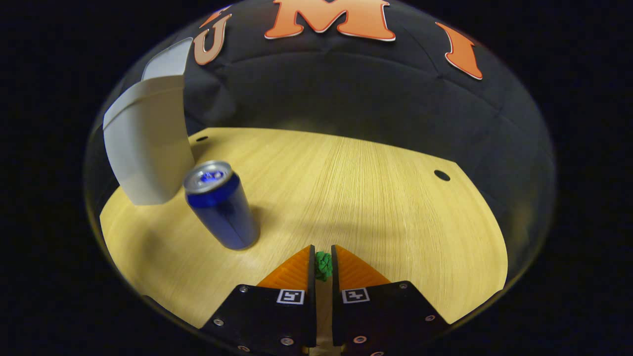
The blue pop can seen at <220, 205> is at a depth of 12.4 cm.
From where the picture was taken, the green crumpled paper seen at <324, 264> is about 12.7 cm away.
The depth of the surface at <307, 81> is 38.5 cm.
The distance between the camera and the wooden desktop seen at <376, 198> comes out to 27.5 cm.
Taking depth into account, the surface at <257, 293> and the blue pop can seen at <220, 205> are 9.5 cm apart.
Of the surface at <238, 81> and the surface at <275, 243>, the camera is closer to the surface at <275, 243>.
